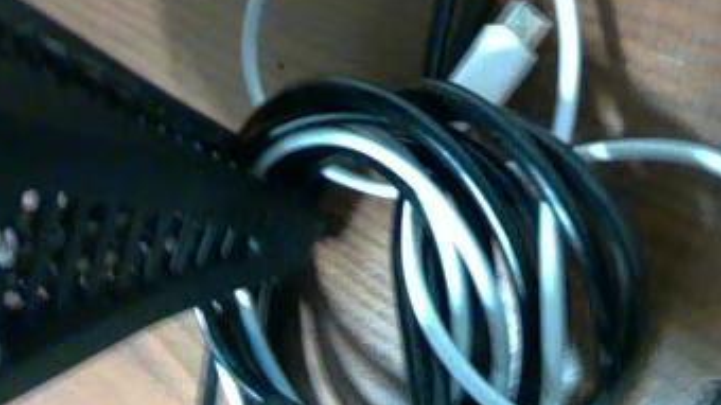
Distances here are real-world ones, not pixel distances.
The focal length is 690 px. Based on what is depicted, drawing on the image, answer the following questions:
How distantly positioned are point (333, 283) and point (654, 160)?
0.259 ft

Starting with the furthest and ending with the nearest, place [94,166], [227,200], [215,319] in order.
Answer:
[215,319]
[227,200]
[94,166]

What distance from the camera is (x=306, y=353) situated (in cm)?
16.8

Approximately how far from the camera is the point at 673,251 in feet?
0.36

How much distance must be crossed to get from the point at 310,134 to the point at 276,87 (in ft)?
0.16

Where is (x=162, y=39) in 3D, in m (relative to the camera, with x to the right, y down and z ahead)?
(-0.054, -0.046, 0.205)

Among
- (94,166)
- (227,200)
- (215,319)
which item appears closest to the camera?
(94,166)

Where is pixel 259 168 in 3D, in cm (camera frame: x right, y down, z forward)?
(-1.9, -0.7, 14.0)

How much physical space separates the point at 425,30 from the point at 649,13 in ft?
0.16

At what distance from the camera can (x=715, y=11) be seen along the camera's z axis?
4.20 inches

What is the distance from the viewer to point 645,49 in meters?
0.11

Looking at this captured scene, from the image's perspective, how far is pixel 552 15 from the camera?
12.7 centimetres

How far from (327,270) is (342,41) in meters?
0.05

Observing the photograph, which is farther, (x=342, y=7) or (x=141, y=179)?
(x=342, y=7)

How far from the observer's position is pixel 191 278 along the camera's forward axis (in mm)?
134

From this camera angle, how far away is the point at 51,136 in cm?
10.3

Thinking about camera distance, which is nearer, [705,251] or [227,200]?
[705,251]

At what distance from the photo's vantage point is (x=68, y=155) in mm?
104

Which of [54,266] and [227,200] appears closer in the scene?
[54,266]

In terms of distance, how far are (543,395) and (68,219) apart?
3.00 inches

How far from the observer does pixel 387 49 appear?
0.15 m

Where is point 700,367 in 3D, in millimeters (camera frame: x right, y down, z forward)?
(57, 28, 107)
